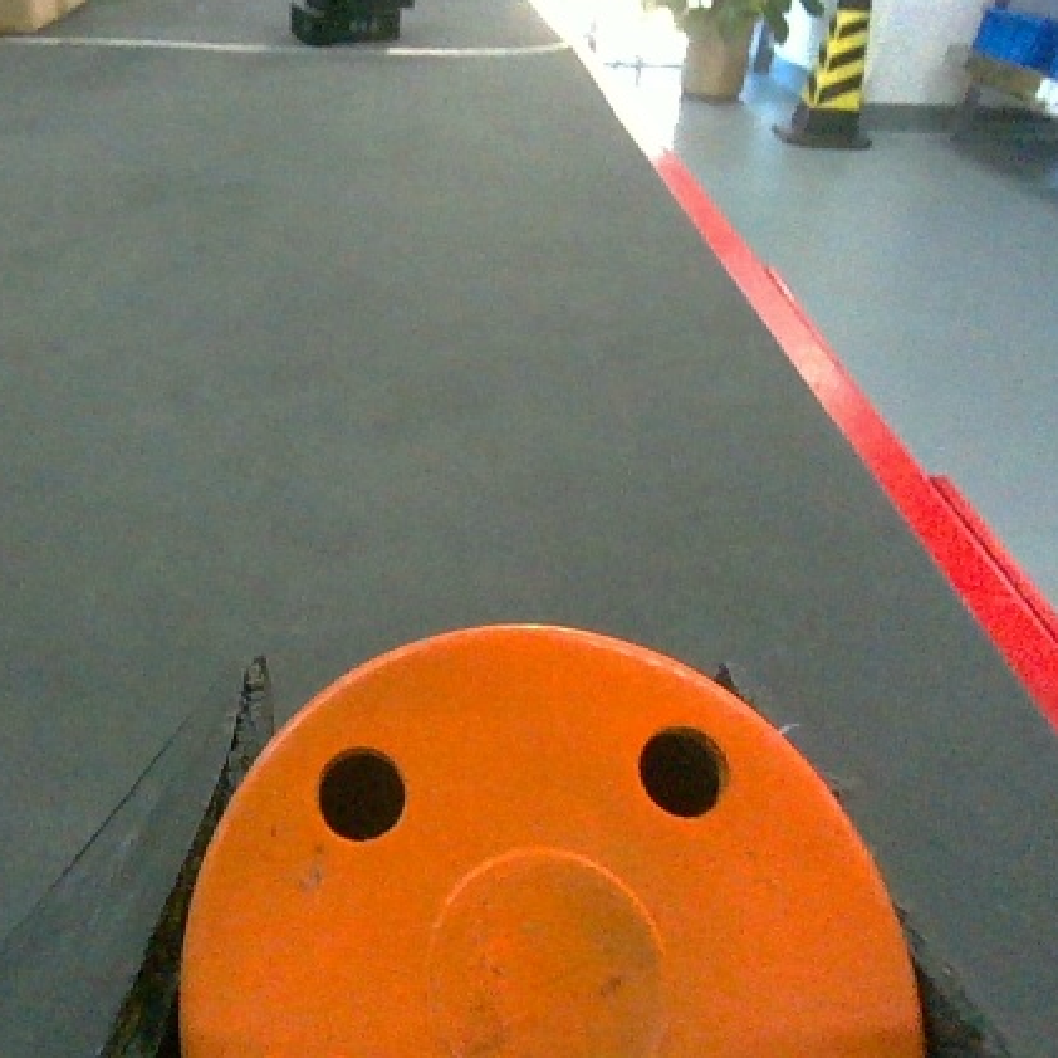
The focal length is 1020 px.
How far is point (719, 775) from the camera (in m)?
0.07
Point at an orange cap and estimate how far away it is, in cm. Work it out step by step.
Position in the image: (544, 860)
Edge pixels: (209, 841), (863, 841)
Size in pixels = 863 - 209 = 654 px
Real size ≈ 4.3 cm
Distance = focal length × real size / size in pixels = 1020 × 4.3 / 654 = 6.7 cm
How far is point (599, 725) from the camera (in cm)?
6.7
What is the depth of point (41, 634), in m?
0.39
